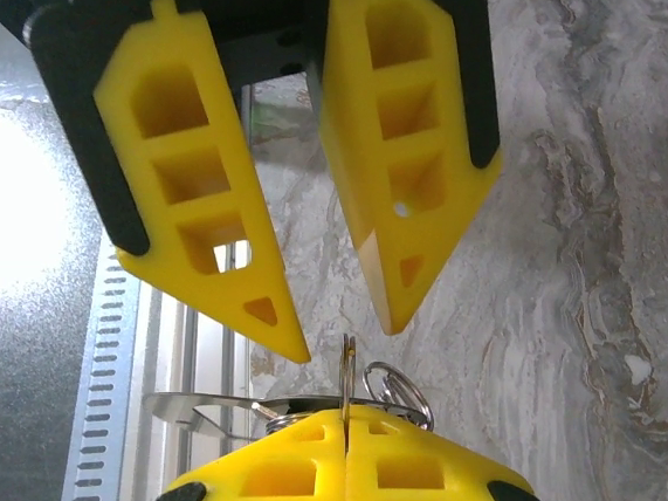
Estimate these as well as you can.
The surface at (462, 89) is how far from the camera? Answer: 0.080m
The surface at (144, 56) is how far from the camera? Answer: 0.072m
The surface at (620, 49) is how far from the camera? Answer: 0.469m
The surface at (367, 388) is how far from the camera? Answer: 0.328m
